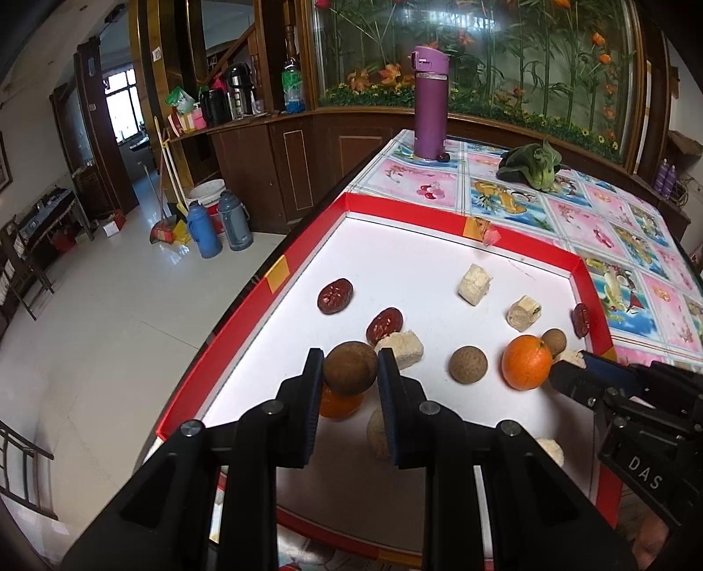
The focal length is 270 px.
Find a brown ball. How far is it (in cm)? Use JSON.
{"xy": [350, 367], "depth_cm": 10.0}
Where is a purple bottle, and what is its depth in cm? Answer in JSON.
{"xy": [430, 64], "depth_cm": 31.1}
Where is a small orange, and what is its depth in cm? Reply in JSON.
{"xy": [526, 363], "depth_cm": 12.1}
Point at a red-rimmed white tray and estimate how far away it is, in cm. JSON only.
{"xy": [406, 256], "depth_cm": 22.5}
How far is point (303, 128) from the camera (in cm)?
118.6
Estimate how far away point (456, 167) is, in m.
0.411
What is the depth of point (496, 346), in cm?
15.9
